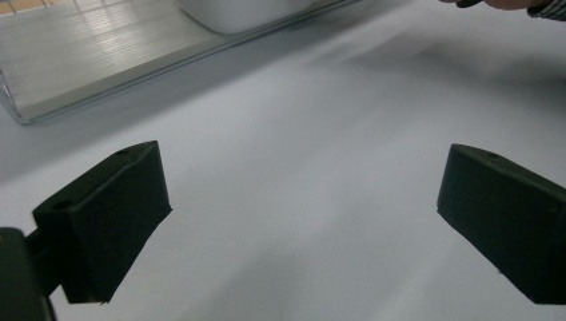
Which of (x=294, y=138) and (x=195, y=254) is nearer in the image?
(x=195, y=254)

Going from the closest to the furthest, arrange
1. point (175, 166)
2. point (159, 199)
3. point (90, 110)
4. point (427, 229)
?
1. point (159, 199)
2. point (427, 229)
3. point (175, 166)
4. point (90, 110)

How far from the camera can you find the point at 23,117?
0.19 meters

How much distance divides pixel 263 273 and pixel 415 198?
97mm

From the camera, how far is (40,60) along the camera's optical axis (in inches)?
8.84

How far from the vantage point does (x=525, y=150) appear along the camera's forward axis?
196 mm

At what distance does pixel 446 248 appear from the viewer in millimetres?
150

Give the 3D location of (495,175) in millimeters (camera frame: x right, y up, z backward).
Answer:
(55, -4, -75)

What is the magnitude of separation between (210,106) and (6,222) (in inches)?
5.27

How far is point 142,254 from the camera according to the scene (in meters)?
0.14

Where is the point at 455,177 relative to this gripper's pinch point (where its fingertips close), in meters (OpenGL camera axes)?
(0.043, -0.003, 0.023)

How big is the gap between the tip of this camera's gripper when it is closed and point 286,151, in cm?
7.8

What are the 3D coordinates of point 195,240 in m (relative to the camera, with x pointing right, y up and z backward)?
(-0.045, -0.041, -0.149)

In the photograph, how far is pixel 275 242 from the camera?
0.490ft

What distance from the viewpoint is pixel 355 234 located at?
0.15 m

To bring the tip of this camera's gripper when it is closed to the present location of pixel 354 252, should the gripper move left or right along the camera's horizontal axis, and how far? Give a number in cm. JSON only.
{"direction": "right", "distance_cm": 2.6}

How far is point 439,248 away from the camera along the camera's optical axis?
5.89 inches

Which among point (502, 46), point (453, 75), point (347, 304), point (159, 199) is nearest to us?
point (159, 199)

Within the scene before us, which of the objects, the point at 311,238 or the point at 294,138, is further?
the point at 294,138

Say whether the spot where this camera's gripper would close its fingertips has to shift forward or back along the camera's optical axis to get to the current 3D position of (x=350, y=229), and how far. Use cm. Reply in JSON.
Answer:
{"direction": "forward", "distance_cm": 4.4}

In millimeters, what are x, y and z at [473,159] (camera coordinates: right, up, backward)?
(54, 0, -81)

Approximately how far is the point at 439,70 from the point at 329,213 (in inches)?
7.13

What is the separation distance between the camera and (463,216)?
0.281ft

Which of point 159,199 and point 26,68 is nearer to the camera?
point 159,199

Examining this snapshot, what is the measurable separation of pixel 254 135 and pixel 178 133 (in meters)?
0.05

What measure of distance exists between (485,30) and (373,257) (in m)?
0.29

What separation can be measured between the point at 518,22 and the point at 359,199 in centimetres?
31.3
